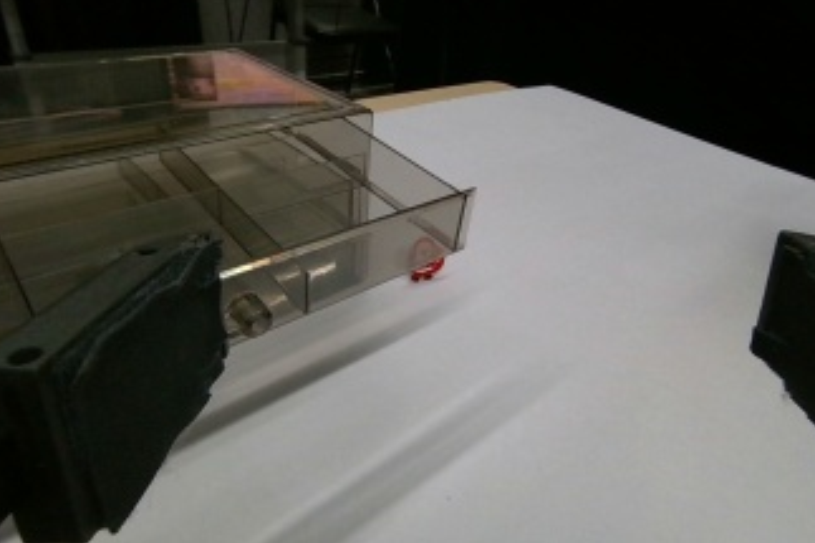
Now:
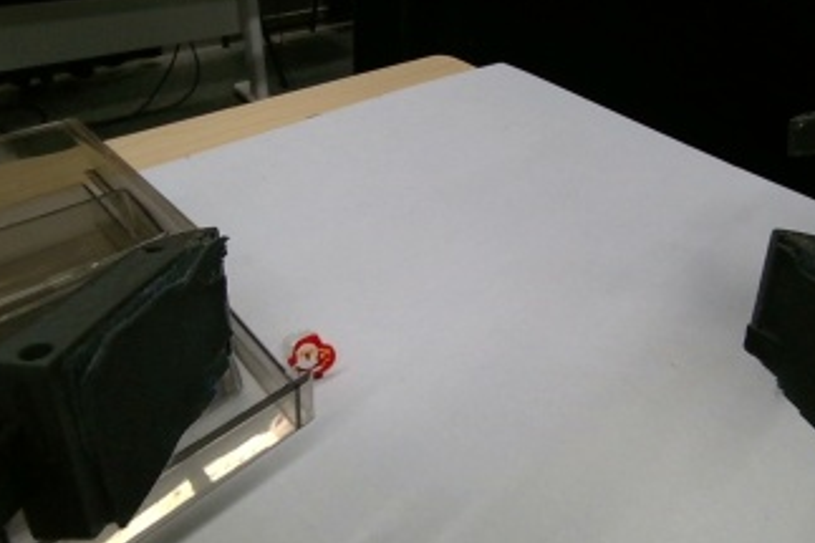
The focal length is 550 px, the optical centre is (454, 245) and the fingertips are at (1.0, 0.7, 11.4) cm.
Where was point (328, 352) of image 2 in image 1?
[437, 259]
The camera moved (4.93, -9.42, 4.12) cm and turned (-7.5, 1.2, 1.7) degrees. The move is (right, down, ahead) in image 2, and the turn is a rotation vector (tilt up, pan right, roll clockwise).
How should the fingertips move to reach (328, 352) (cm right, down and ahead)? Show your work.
Same point in image 1: (437, 259)
Lens distortion: small
Corrected for the turn = (437, 259) rotated by (7.5, -1.2, -1.7) degrees = (425, 187)
Parallax in y = 187 - 352 = -165 px
Pixels from centre = 187 - 245 = -58 px
Depth = (focal length · move down - pixels from centre · move ahead) / parallax = (550 · (-9.42) - (-58) · 4.12) / (-165) = (-5181 - (-238.96)) / (-165) = -4942.04 / (-165) = 30.0 cm
Right of the camera = (x - centre x) · depth / focal length = (328 - 454) · 30.0 / 550 = -6.9 cm
Down from the camera = (y - centre y) · depth / focal length = (352 - 245) · 30.0 / 550 = 5.8 cm
From the fingertips = (right, down, depth) - fingertips = (-6.9, 5.8, 30.0) - (1.0, 0.7, 11.4) = (-7.9, 5.1, 18.6) cm
If I closed now, would that point be between the fingertips? no
